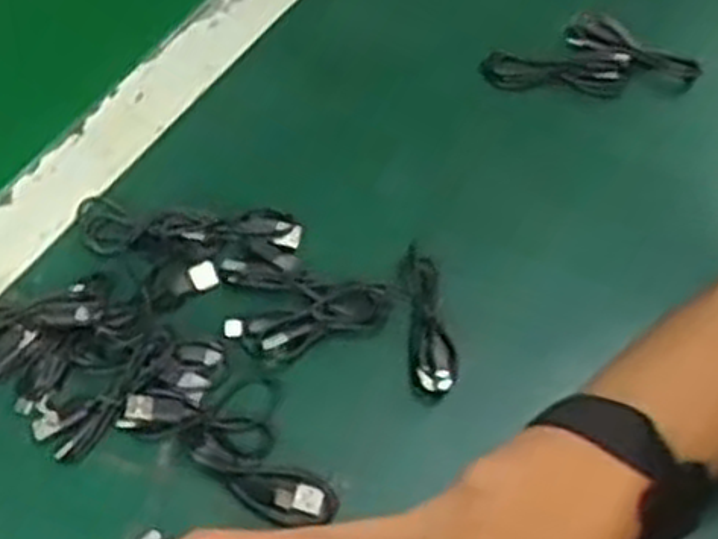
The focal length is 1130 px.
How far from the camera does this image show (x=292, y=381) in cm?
54.1

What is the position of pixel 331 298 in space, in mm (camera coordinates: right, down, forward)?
(-13, 14, 555)

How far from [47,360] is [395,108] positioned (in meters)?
0.237

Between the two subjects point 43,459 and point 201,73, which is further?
point 201,73

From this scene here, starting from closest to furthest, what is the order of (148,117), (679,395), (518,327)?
(679,395) → (148,117) → (518,327)

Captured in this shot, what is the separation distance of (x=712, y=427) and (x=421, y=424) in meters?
0.140

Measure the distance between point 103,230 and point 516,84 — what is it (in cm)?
23.9

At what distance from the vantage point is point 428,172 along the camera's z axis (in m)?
0.647

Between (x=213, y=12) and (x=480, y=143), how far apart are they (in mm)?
168

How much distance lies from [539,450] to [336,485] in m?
0.140

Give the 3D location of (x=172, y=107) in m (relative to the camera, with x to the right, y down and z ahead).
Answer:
(-0.102, -0.089, 0.614)

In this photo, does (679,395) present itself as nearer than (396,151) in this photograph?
Yes

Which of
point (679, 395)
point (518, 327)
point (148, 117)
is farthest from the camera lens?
point (518, 327)

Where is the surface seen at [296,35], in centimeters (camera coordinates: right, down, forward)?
(-3.4, -12.8, 61.9)

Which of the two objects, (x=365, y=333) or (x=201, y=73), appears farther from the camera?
(x=201, y=73)

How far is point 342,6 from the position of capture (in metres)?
0.636

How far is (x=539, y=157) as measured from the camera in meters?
0.643

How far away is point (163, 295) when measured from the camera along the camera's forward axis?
54.5 centimetres

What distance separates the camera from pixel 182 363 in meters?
0.539

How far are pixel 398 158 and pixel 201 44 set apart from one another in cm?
12.8

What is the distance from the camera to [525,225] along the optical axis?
658mm

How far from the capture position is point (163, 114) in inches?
24.07

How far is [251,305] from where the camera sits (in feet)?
1.817
